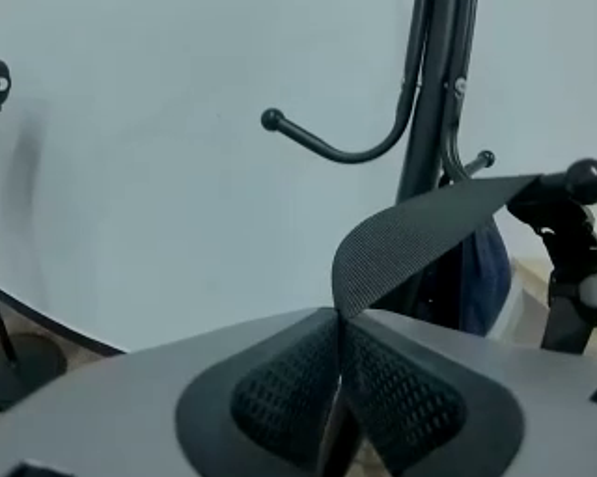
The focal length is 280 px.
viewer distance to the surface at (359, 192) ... 782 mm
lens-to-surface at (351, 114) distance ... 702 mm
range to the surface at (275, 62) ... 668 mm
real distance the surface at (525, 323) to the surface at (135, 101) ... 1448 mm
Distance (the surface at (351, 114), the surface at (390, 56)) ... 201 mm
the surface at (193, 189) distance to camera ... 824 mm
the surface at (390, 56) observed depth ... 633 mm
